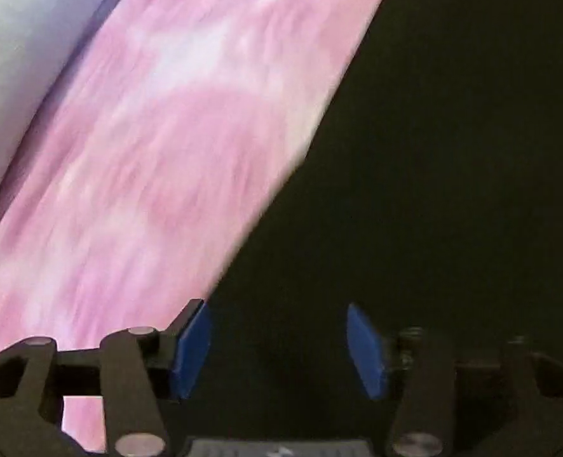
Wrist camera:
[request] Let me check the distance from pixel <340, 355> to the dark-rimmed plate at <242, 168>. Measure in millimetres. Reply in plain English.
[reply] I can't spot any dark-rimmed plate.
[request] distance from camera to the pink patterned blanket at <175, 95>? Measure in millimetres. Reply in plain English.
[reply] The estimated depth of the pink patterned blanket at <175, 95> from the camera is 278 mm.
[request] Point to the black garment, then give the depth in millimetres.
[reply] <542, 76>, 188 mm
